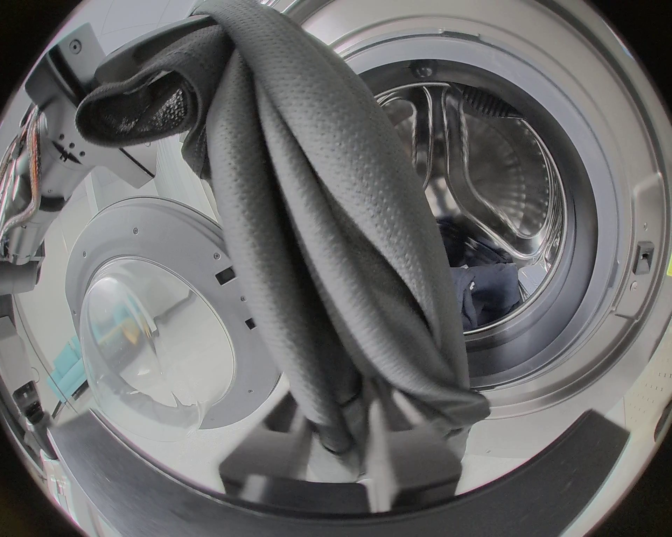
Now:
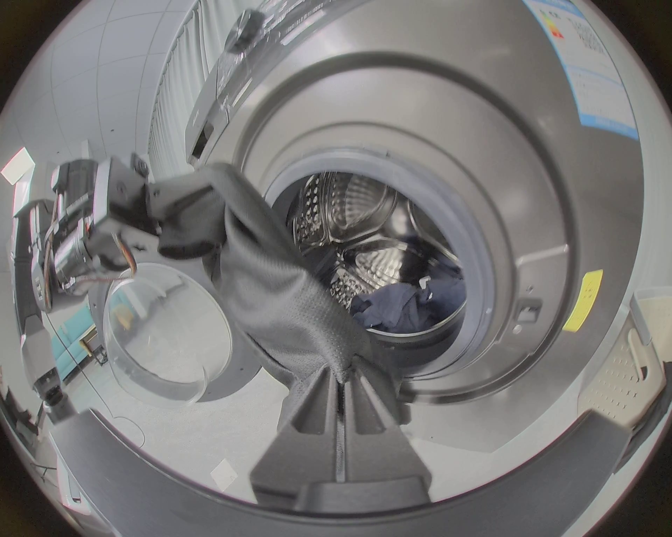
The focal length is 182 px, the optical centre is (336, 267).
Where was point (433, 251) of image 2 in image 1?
[469, 230]
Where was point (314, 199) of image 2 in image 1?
hidden
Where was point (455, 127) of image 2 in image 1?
out of view
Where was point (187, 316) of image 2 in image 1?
[175, 325]
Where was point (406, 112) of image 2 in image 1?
out of view
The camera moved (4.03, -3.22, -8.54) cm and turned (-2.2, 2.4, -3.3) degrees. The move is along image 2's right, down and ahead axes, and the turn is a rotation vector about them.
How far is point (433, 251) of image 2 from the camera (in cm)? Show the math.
Same point in image 1: (469, 230)
Lens distortion: too large to triangulate
Estimated depth ≈ 42.3 cm
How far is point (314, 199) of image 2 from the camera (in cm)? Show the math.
Same point in image 1: hidden, so can't triangulate
Estimated depth ≈ 50.3 cm
